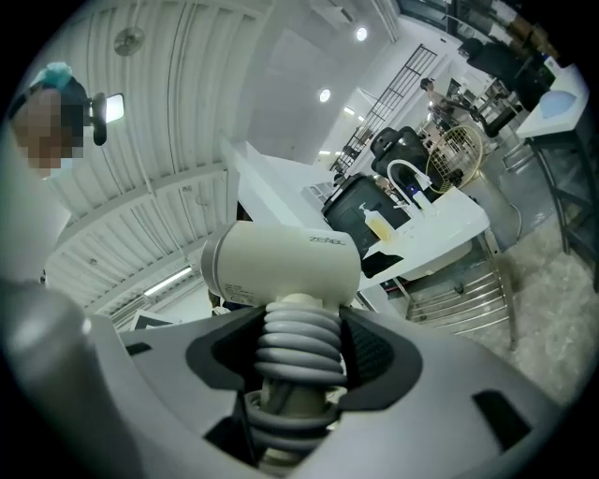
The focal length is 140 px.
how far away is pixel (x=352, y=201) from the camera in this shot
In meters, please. 1.16m
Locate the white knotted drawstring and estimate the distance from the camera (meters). The camera can't see the white knotted drawstring from here.
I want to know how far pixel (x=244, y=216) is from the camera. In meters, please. 3.07m
